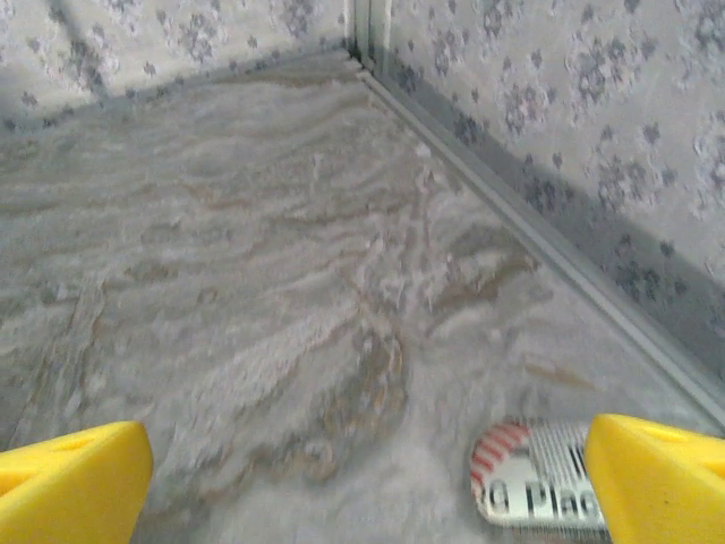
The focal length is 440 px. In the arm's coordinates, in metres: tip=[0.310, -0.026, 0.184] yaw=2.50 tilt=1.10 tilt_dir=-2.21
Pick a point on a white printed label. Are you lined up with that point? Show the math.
White printed label: pixel (532, 489)
Spot straight below the gripper: (374, 543)
Offset right in the image ≈ 0.077 m
Offset up in the image ≈ 0.017 m
Image right, in the arm's axes = (cos(yaw), sin(yaw)) = (cos(2.50), sin(2.50)) = (-0.801, 0.598)
Image up, in the arm's axes = (-sin(yaw), cos(yaw)) = (-0.598, -0.801)
Move = offset right × image right + offset up × image up = 0.077 × (-0.801, 0.598) + 0.017 × (-0.598, -0.801) = (-0.072, 0.032) m
New position = tip + move = (0.310, -0.026) + (-0.072, 0.032) = (0.238, 0.006) m
Distance to move = √((-0.072)² + 0.032²) = 0.079 m
Lined up (within 0.02 m)? 0.079 ≥ 0.02, so no
